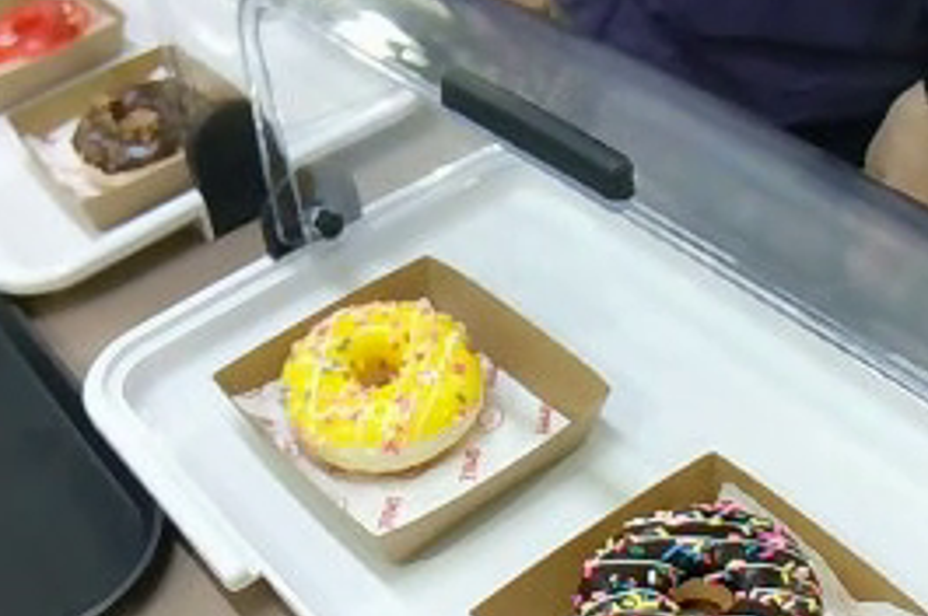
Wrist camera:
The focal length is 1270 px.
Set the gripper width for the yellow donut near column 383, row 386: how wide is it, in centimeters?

Around 9.0 centimeters across.

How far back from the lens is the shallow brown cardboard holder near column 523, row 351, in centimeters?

Estimated at 59.5 centimeters.

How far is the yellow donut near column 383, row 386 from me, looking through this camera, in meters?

Maybe 0.565 meters.

